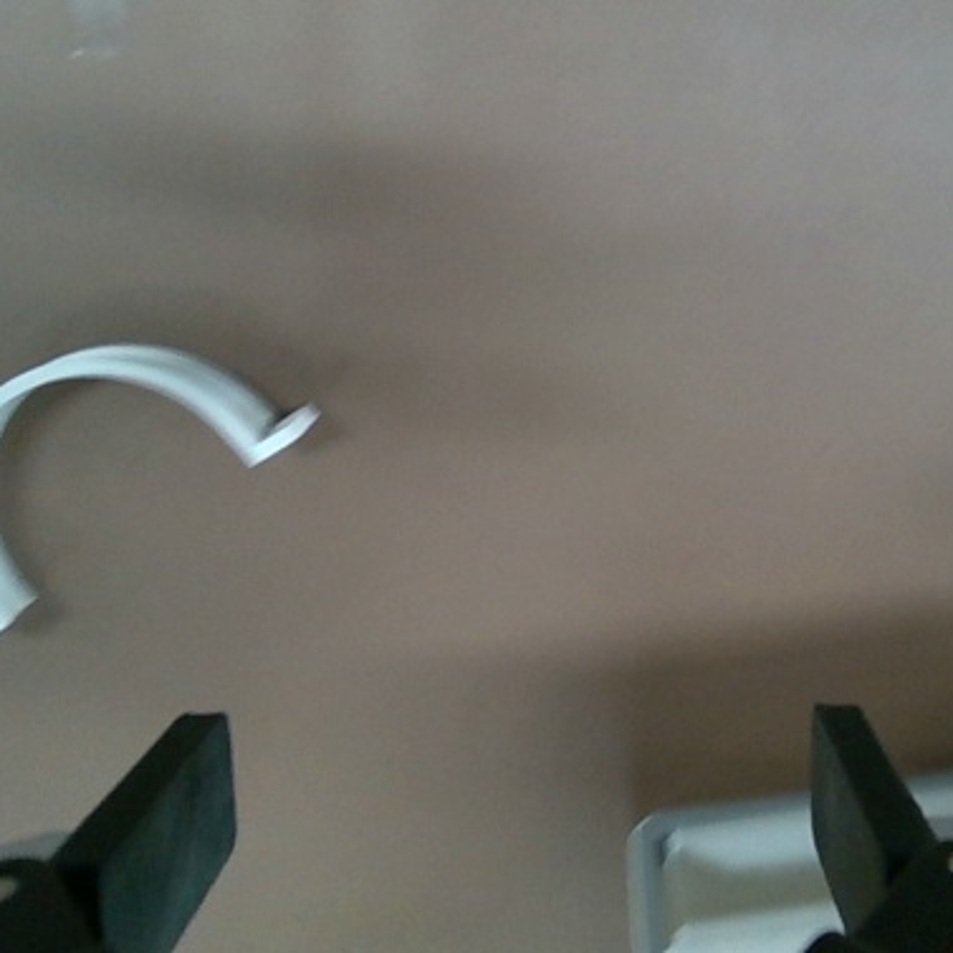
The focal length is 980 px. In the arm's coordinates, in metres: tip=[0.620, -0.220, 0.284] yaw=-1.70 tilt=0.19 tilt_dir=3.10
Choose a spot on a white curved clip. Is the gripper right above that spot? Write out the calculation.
White curved clip: pixel (13, 413)
Where the gripper would land: (554, 321)
Offset right in the image ~ -0.252 m
Offset up in the image ~ -0.038 m
Image right, in the arm's axes = (cos(yaw), sin(yaw)) = (cos(-1.70), sin(-1.70)) = (-0.129, -0.992)
Image up, in the arm's axes = (-sin(yaw), cos(yaw)) = (0.992, -0.129)
Move = offset right * image right + offset up * image up = -0.252 * (-0.129, -0.992) + (-0.038) * (0.992, -0.129) = (-0.005, 0.255) m
Target = tip + move = (0.620, -0.220) + (-0.005, 0.255) = (0.615, 0.035) m
Length of the move = sqrt((-0.005)**2 + 0.255**2) = 0.255 m
Lined up (within 0.02 m)? 0.255 >= 0.02, so no
